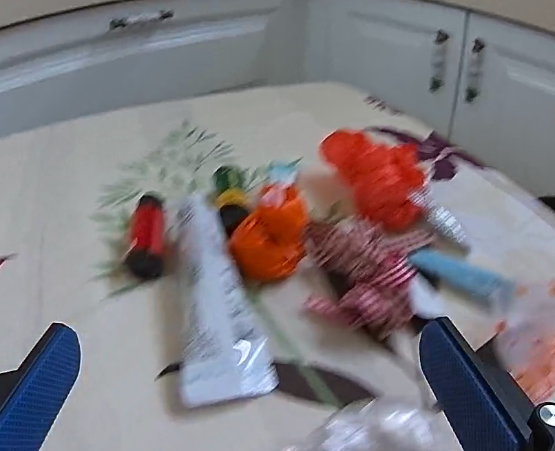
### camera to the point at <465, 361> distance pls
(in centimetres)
I'd estimate 9.1cm.

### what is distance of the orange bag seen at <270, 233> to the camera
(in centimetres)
That's 23.9cm.

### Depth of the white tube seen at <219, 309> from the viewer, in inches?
I'd say 7.7in.

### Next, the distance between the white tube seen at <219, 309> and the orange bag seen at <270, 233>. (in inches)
Around 2.4in.

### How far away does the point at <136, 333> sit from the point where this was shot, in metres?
It's about 0.209m away.

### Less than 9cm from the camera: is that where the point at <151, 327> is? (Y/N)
N.

